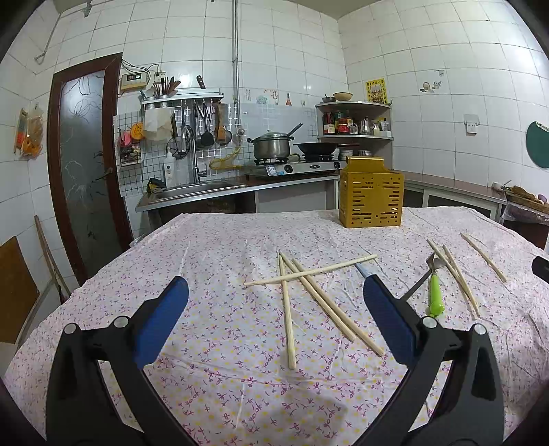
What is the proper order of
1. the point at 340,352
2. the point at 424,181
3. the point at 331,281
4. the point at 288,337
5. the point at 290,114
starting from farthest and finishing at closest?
1. the point at 290,114
2. the point at 424,181
3. the point at 331,281
4. the point at 288,337
5. the point at 340,352

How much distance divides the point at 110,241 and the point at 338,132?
7.095 feet

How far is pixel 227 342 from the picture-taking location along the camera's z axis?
0.609 ft

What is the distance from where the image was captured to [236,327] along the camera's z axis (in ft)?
0.680

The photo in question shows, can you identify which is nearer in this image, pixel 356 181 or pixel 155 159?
pixel 356 181

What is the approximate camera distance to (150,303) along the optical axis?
2.96 inches

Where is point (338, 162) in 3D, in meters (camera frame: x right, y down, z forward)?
(0.467, -0.409, 1.450)

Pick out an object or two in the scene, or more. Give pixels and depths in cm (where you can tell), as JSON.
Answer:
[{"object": "dark door", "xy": [82, 165]}, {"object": "sink", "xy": [195, 189]}, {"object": "flowered tablecloth", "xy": [219, 253], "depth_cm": 37.9}, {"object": "pot", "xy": [270, 148], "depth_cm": 129.9}, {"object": "yellow slotted utensil holder", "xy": [371, 198], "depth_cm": 45.4}]

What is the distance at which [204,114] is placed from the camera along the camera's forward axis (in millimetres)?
1318

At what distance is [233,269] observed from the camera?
1.070 feet

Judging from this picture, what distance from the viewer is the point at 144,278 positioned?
0.960 ft

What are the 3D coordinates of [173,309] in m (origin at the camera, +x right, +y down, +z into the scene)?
(-0.048, 0.043, 0.086)

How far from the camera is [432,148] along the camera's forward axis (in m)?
1.381

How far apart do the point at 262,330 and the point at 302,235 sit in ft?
0.868

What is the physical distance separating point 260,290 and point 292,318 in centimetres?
6.7

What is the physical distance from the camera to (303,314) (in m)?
0.225

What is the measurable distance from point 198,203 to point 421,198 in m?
1.353

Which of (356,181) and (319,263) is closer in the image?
(319,263)
